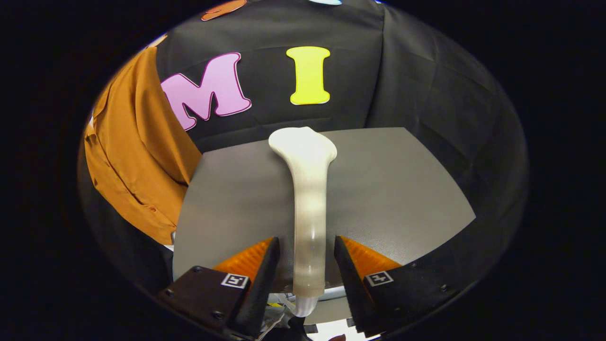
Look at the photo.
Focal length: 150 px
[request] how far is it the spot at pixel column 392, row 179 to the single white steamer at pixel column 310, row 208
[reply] That's roughly 0.150 metres.
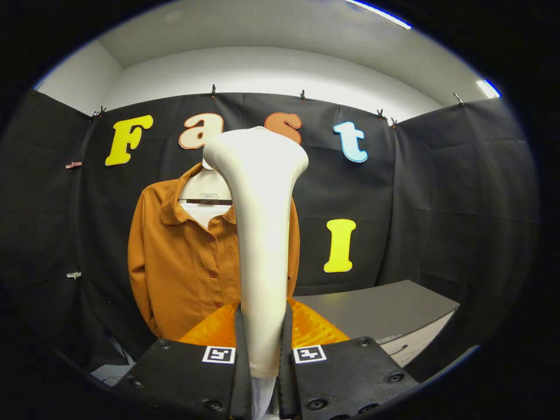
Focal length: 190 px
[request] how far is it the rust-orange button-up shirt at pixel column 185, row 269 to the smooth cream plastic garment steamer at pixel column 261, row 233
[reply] That's roughly 0.365 metres.
